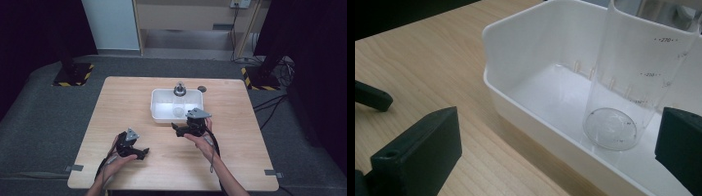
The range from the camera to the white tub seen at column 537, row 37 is 25.6 cm.
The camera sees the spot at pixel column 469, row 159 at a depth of 20.1 cm.
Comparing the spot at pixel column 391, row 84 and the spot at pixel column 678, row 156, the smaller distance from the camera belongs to the spot at pixel column 678, row 156.
